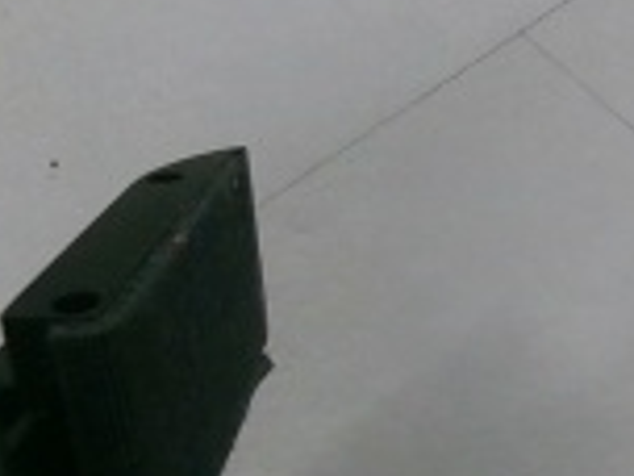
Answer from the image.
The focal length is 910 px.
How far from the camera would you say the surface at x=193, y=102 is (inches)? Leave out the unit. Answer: 6.7
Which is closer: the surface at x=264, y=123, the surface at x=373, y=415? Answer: surface at x=373, y=415
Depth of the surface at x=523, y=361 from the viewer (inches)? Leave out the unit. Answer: 5.2
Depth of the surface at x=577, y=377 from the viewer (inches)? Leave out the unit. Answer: 5.1
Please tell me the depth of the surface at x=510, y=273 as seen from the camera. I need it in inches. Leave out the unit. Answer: 5.5
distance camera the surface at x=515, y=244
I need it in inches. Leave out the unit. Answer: 5.6
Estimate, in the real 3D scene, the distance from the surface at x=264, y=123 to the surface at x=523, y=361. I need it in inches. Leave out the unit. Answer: 2.5
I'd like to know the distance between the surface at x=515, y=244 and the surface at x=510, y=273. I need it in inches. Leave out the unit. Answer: 0.2
